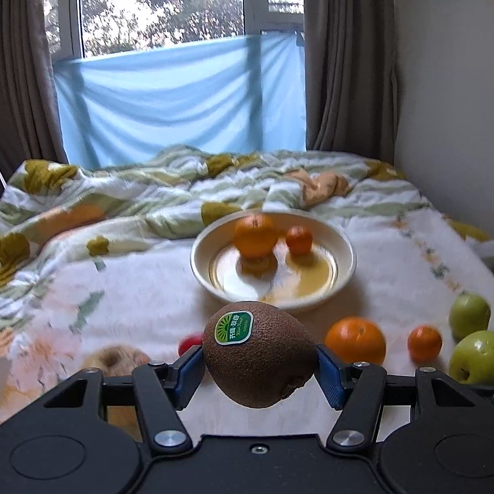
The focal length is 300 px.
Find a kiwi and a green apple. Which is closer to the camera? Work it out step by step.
Kiwi: pixel (260, 353), depth ≈ 11.5 cm
Green apple: pixel (469, 315), depth ≈ 25.8 cm
Compare the depths: 11.5 < 25.8
Closer: kiwi
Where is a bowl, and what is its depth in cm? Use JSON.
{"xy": [215, 260], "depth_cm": 38.4}
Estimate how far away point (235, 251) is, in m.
0.401
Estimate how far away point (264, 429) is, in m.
0.227
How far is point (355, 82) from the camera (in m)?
1.155
